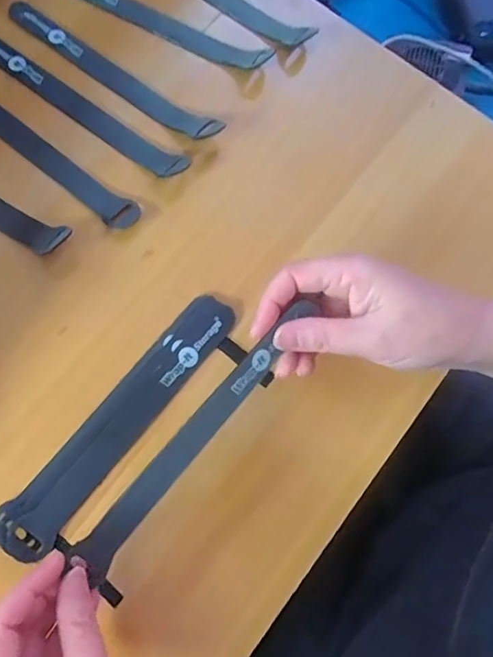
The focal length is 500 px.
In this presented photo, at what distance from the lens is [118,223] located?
347 mm

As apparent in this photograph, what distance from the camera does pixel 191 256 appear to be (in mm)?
361

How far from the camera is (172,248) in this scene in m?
0.357

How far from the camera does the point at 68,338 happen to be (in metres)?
0.327

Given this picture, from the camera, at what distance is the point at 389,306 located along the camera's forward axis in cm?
28.3

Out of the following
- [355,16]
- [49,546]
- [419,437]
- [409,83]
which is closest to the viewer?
[49,546]

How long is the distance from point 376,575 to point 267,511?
0.104 meters

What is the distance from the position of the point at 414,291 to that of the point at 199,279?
13.9cm

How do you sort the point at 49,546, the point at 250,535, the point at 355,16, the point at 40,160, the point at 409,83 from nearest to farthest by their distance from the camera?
the point at 49,546
the point at 250,535
the point at 40,160
the point at 409,83
the point at 355,16

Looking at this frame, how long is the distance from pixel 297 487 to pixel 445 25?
53.6 centimetres

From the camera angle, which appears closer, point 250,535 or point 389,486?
point 250,535

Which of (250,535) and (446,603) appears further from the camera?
(446,603)

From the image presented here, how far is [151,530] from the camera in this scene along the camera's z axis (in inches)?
12.15

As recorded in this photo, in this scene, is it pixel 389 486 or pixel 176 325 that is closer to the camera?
pixel 176 325

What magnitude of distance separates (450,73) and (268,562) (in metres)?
0.474

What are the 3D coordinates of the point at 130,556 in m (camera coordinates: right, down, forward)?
(-0.073, 0.141, 0.298)

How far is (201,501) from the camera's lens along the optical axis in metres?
0.322

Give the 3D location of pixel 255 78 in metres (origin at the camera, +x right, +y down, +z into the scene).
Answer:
(0.003, -0.199, 0.416)

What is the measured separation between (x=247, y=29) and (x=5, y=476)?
15.66 inches

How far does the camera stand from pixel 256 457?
1.093 feet

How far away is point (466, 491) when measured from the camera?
0.382 meters

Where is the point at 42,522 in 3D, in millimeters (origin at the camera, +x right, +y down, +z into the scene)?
(-124, 118, 285)

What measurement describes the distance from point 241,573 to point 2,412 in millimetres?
185
